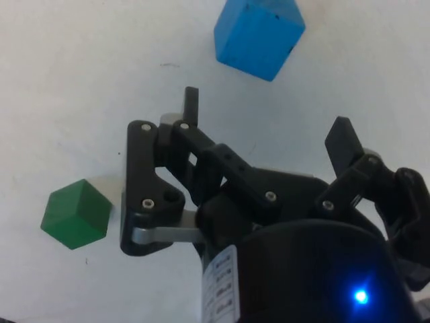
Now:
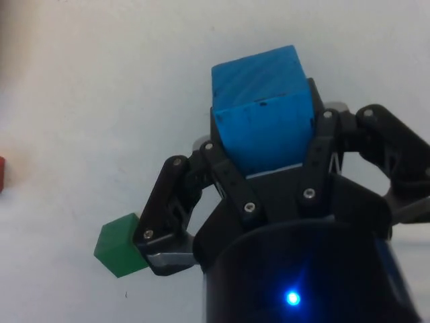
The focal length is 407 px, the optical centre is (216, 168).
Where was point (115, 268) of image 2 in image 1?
[68, 240]
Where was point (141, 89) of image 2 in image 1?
[76, 38]
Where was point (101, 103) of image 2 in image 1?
[29, 56]
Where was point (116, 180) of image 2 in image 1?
[60, 144]
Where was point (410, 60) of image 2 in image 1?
out of view
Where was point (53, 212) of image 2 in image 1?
out of view
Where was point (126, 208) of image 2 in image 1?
[75, 174]
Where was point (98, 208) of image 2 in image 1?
[43, 175]
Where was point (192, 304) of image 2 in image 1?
[158, 266]
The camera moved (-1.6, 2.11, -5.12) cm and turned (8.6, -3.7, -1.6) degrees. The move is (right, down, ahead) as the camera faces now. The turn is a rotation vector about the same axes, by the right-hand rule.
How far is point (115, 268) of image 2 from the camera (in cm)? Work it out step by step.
In image 1: (68, 240)
Lens distortion: small
Without the rotation = (68, 240) rotated by (-8.6, 3.7, 1.6) degrees = (89, 299)
Disparity in y = 299 - 268 = 31 px
Pixels from centre = 299 - 168 = 131 px
Depth = (focal length * move down - pixels from centre * move ahead) / disparity = (407 * 2.11 - 131 * (-5.12)) / 31 = (858.77 - (-670.72)) / 31 = 1529.49 / 31 = 49.3 cm
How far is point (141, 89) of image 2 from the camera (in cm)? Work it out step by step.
In image 1: (76, 38)
Lens distortion: small
Without the rotation = (76, 38) rotated by (-8.6, 3.7, 1.6) degrees = (112, 101)
Disparity in x = 112 - 141 = -29 px
Pixels from centre = 112 - 216 = -104 px
Depth = (focal length * move right - pixels from centre * move ahead) / disparity = (407 * (-1.6) - (-104) * (-5.12)) / (-29) = (-651.2 - 532.48) / (-29) = -1183.68 / (-29) = 40.8 cm
